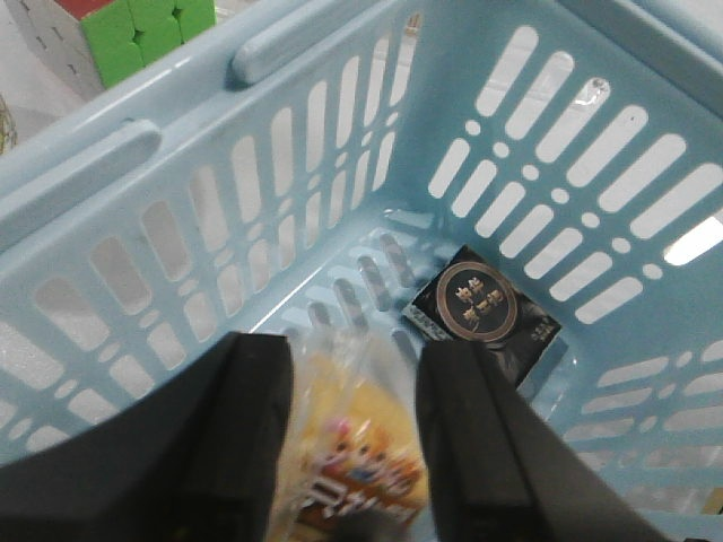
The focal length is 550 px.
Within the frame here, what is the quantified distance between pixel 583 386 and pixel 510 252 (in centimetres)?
8.7

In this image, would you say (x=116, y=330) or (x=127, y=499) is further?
(x=116, y=330)

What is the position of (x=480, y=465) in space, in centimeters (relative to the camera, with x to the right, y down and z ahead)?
(1.7, 3.1, 7.8)

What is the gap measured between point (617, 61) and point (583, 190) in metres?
0.067

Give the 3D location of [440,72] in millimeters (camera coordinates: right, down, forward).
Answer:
(39, -86, 276)

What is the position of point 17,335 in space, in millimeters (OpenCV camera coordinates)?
(-106, 28, 172)

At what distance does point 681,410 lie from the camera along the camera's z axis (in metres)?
0.229

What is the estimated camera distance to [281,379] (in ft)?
0.345

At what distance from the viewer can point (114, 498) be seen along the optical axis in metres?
0.063

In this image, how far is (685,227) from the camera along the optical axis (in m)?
0.248

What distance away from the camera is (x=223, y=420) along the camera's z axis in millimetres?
88

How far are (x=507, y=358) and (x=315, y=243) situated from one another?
0.414ft

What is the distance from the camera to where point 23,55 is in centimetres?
37.0

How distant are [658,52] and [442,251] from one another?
0.580ft

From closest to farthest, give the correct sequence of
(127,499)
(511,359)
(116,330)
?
1. (127,499)
2. (116,330)
3. (511,359)

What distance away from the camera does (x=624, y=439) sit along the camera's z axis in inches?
9.81

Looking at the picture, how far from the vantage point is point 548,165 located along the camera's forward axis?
27.8 cm

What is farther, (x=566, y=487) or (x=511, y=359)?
(x=511, y=359)

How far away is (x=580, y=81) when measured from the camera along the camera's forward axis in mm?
240

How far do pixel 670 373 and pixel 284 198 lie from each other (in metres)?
0.194

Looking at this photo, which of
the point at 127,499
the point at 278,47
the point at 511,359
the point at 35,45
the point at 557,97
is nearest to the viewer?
the point at 127,499

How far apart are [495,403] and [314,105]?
159 millimetres

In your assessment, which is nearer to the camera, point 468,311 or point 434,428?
point 434,428
